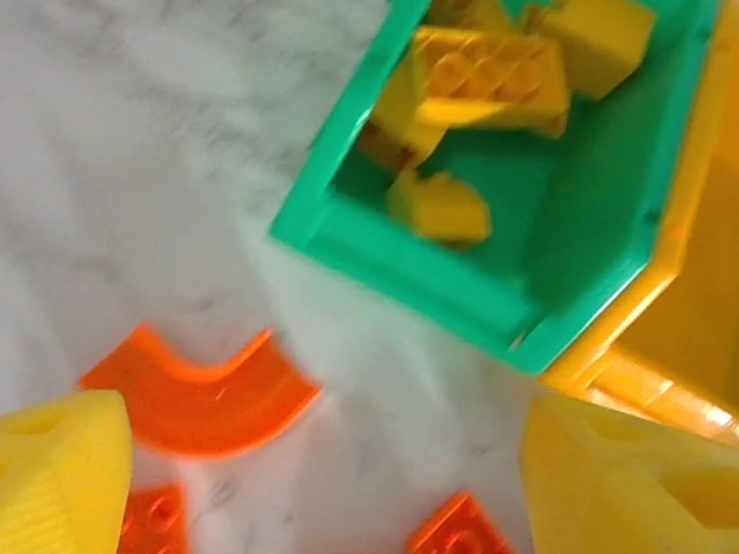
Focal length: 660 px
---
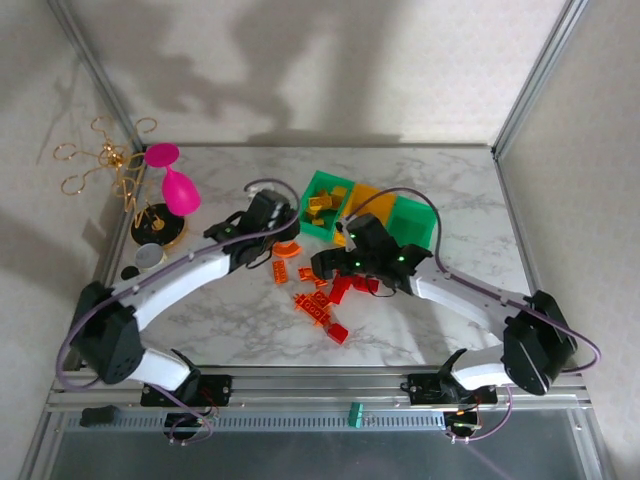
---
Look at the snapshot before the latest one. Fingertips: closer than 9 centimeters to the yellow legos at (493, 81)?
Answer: No
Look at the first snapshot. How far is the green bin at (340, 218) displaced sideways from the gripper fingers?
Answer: 0.4 centimeters to the right
